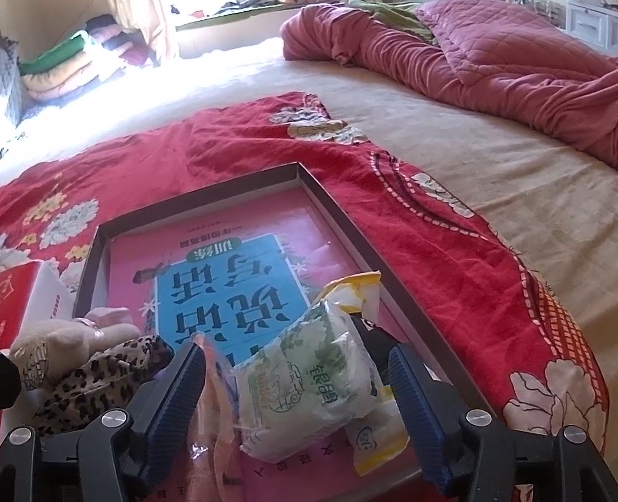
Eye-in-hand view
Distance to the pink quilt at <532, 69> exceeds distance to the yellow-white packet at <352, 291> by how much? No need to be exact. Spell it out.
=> Twenty-eight centimetres
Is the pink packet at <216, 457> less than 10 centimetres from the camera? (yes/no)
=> No
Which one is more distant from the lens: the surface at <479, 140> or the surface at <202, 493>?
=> The surface at <479, 140>
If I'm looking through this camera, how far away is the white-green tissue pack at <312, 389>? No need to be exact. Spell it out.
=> Fourteen centimetres
